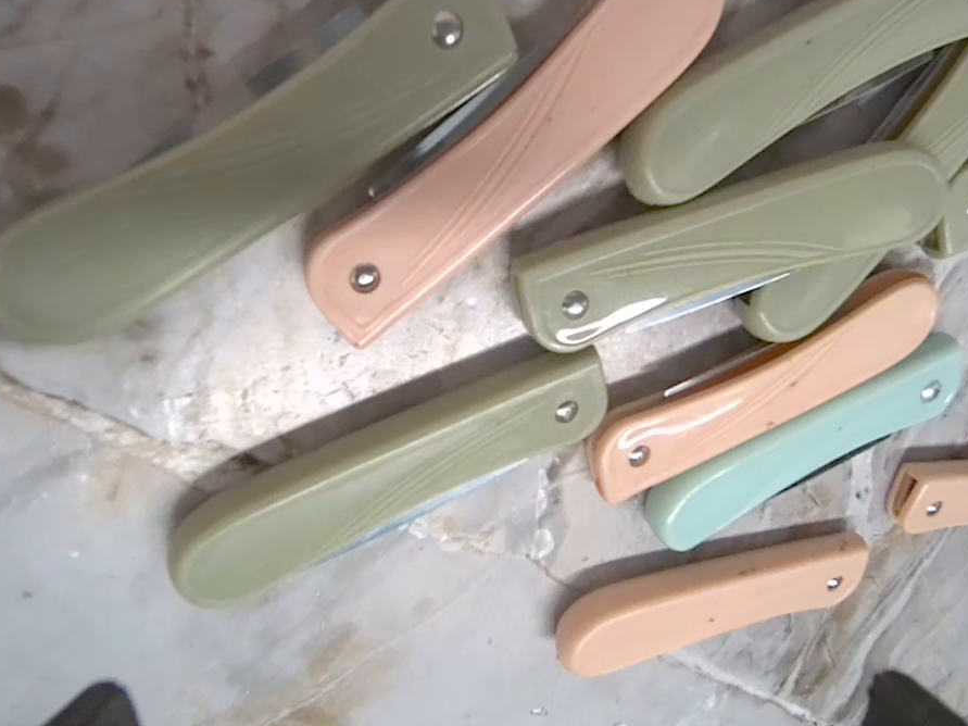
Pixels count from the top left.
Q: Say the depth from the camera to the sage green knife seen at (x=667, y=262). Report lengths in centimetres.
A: I'd estimate 15.5 cm.
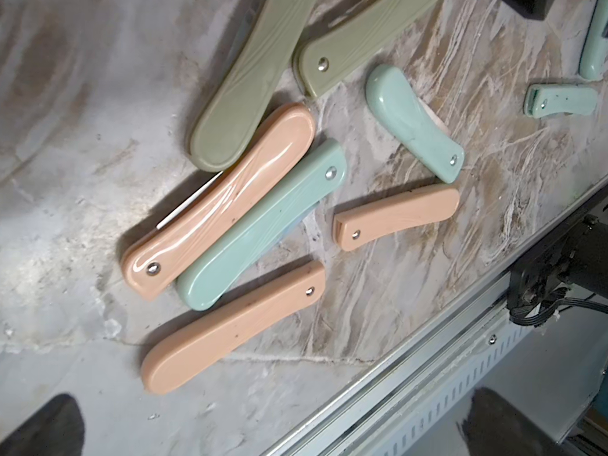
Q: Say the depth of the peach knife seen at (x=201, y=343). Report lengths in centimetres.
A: I'd estimate 17.5 cm.
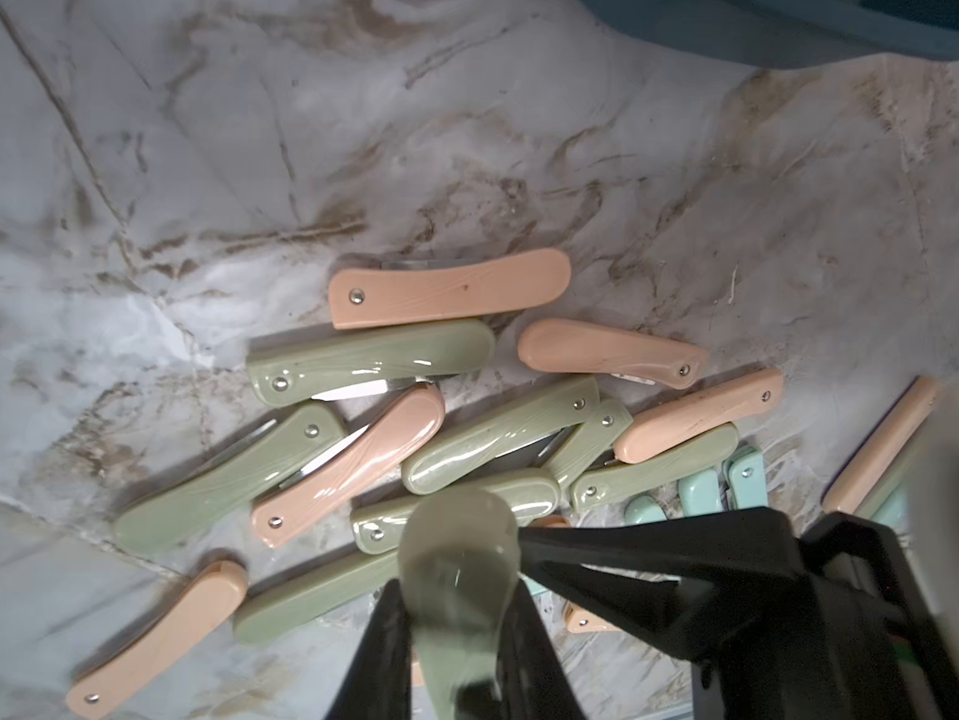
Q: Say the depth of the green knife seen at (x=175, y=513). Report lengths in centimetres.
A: I'd estimate 16.6 cm.
